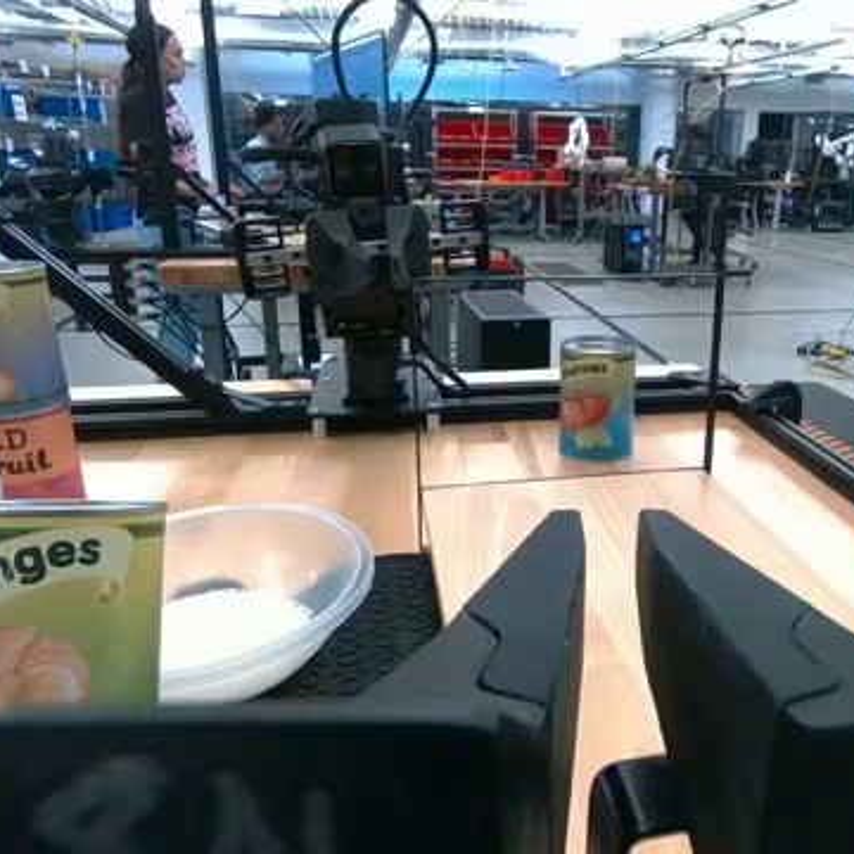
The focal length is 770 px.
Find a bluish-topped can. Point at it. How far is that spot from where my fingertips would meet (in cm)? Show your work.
Where the fingertips would meet: at (617, 556), depth ~ 10.9 cm
Bluish-topped can: at (596, 354), depth ~ 65.6 cm
Ahead = object depth - fingertip depth = 65.6 - 10.9 = 54.7 cm
Right of the fingertips ~ 3.5 cm
Down from the fingertips ~ -7.9 cm
Total distance = sqrt(ahead**2 + right**2 + down**2) = sqrt(54.7**2 + 3.5**2 + (-7.9)**2) = 55.4 cm
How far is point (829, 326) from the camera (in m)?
4.74
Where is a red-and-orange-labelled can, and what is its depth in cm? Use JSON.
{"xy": [20, 442], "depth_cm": 53.8}
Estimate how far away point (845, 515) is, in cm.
57.5
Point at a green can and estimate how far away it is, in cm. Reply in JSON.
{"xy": [48, 565], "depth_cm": 23.1}
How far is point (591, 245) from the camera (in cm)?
527.8
